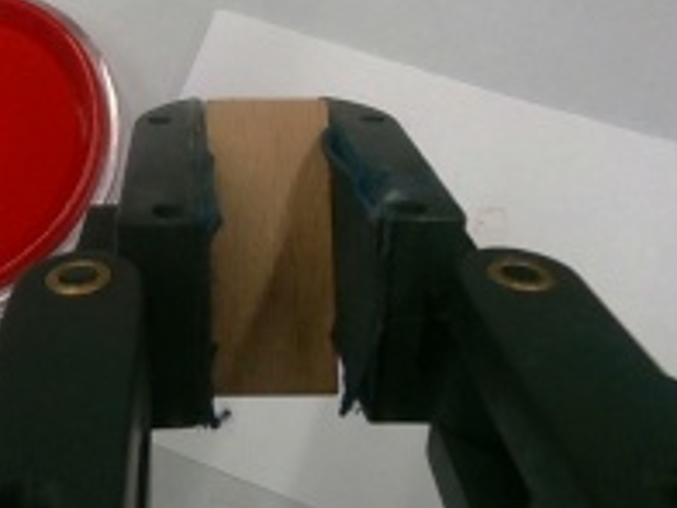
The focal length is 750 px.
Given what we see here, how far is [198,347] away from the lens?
3.25 inches

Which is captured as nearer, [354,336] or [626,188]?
[354,336]

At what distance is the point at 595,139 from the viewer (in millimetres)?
177

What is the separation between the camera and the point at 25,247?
14.6 centimetres

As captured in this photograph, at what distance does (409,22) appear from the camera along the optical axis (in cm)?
18.2

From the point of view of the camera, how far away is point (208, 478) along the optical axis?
150 mm

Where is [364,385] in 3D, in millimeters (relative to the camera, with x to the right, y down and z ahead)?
(3, 15, 90)

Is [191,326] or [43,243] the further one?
[43,243]

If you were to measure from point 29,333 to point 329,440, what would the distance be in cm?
9.8

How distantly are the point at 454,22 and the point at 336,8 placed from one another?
0.028m

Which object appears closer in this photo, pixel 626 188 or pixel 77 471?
pixel 77 471

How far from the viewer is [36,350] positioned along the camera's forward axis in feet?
0.206

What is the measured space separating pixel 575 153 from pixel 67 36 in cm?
11.7

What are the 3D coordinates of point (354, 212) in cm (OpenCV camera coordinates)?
(0.2, -0.5, 9.0)

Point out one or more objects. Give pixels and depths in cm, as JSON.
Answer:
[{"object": "white paper sheet", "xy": [595, 250], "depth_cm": 17.0}, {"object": "small brown wooden block", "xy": [271, 254], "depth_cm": 9.8}]

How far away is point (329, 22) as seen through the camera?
181 mm

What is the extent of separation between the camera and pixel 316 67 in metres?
0.177

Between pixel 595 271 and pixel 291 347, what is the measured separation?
9.3 cm
